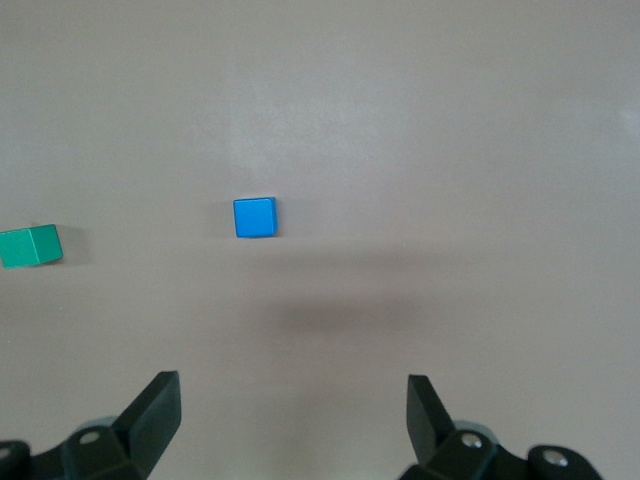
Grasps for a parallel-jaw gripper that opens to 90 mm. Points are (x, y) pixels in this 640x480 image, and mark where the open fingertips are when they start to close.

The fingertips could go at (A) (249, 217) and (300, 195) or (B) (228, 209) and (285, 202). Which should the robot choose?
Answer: B

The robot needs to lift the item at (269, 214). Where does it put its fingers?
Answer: [[231, 218], [284, 214]]

